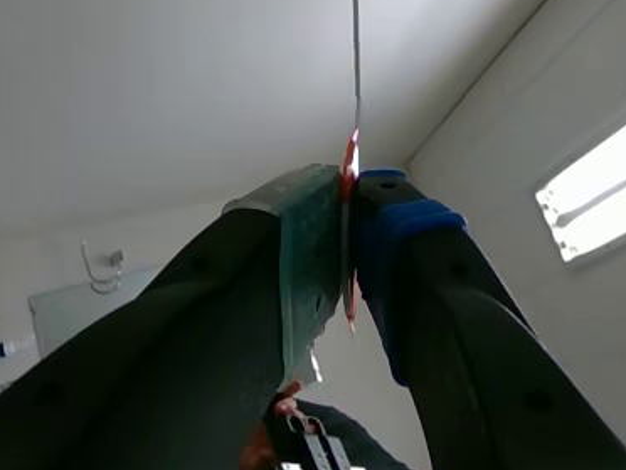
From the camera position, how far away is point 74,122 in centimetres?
186.7

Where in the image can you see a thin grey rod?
[354,44]

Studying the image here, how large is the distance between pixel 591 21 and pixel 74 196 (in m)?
1.72

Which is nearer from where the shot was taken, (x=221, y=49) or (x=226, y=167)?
(x=221, y=49)

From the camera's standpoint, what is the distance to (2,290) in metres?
2.45

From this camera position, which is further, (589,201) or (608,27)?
(589,201)

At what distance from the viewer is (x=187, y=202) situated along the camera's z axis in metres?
2.61

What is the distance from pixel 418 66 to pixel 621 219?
0.80 meters

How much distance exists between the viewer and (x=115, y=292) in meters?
2.56

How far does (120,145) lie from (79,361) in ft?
6.79

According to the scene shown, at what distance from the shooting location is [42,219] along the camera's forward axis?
2.39 m

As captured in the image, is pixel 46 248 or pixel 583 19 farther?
pixel 46 248

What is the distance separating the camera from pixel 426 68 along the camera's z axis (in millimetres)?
2110

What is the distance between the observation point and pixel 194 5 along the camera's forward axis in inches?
60.10

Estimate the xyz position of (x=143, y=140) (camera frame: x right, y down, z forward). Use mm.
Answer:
(-505, -289, 2066)

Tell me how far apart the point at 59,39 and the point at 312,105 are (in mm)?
831

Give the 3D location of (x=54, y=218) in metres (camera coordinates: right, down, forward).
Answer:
(-0.875, -0.065, 2.402)

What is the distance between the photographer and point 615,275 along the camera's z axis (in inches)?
74.46
